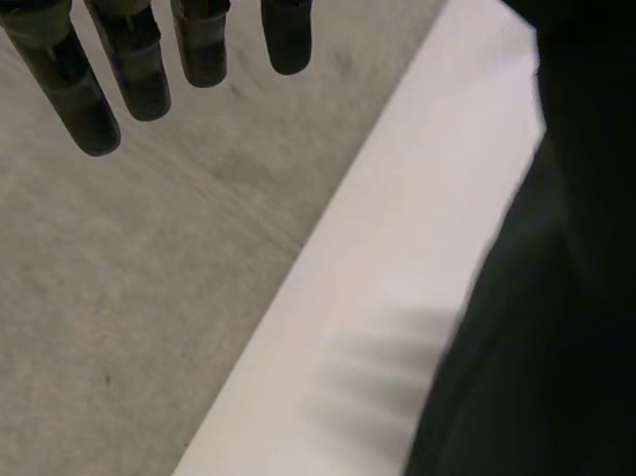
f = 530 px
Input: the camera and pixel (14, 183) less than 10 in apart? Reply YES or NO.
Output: NO
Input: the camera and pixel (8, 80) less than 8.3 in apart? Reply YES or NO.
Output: NO
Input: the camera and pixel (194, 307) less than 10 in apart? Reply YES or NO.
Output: NO
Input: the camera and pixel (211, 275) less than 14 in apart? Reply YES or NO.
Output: NO
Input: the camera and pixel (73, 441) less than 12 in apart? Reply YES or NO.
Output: NO
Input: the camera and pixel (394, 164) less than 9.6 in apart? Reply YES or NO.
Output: NO
